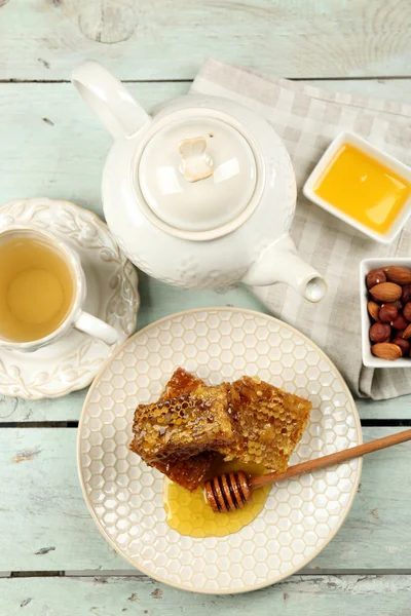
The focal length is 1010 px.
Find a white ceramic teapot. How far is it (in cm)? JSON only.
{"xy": [197, 190], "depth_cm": 65.7}
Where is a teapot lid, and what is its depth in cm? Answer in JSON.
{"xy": [197, 177], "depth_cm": 65.1}
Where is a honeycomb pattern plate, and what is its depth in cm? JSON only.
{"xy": [142, 485], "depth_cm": 83.3}
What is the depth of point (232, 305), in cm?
86.0
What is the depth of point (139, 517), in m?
0.83
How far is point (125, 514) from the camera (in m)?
0.83
